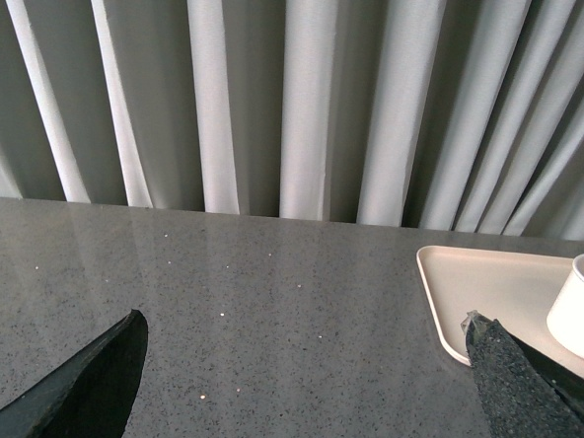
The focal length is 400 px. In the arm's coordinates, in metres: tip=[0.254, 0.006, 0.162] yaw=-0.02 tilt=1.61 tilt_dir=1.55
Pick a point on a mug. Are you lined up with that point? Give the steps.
Mug: pixel (569, 306)
Spot straight below the gripper: below the image
Gap right in the image ≈ 0.301 m
Gap up in the image ≈ 0.239 m
Image right, in the arm's axes = (cos(yaw), sin(yaw)) = (cos(-0.02), sin(-0.02)) = (1.000, -0.020)
Image up, in the arm's axes = (-sin(yaw), cos(yaw)) = (0.020, 1.000)
Move = gap right * image right + gap up * image up = 0.301 * (1.000, -0.020) + 0.239 * (0.020, 1.000) = (0.306, 0.233) m
Goal = tip + move = (0.254, 0.006) + (0.306, 0.233) = (0.560, 0.239) m
Distance to move = sqrt(0.306^2 + 0.233^2) = 0.385 m
Lined up (within 0.02 m)? 0.385 >= 0.02, so no
